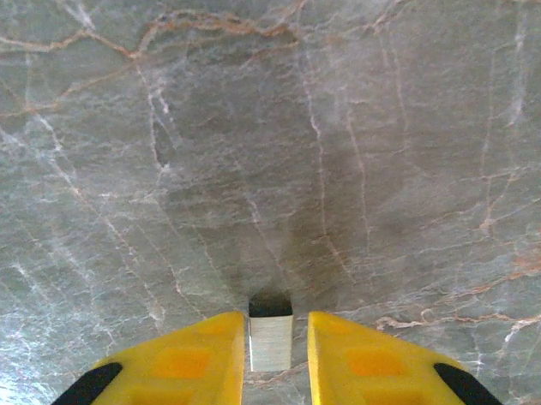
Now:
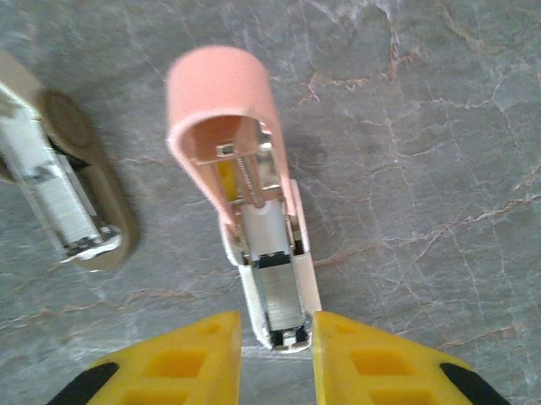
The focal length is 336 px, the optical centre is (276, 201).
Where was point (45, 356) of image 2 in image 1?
out of view
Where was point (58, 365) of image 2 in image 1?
[11, 171]
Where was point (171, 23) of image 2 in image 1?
out of view
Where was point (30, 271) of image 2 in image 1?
out of view
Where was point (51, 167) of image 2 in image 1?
out of view
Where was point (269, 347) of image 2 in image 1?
moved
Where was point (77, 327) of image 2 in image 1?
[37, 94]
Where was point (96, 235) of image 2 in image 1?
out of view
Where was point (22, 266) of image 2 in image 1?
out of view
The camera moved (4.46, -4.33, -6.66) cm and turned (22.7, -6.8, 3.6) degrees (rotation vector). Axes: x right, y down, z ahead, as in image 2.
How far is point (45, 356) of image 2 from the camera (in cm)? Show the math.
Same point in image 1: out of view, so can't triangulate
Depth ~ 14.0 cm
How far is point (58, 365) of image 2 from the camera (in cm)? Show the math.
Same point in image 1: (11, 171)
Lens distortion: small
Without the rotation = (11, 171) rotated by (-22.7, 6.8, -3.6) degrees = (62, 320)
Shift in y = 320 - 365 = -45 px
Pixels from centre = 320 - 201 = 119 px
Depth = (focal length * move down - pixels from centre * move ahead) / shift = (336 * (-4.33) - 119 * (-6.66)) / (-45) = (-1454.88 - (-792.54)) / (-45) = -662.34 / (-45) = 14.7 cm
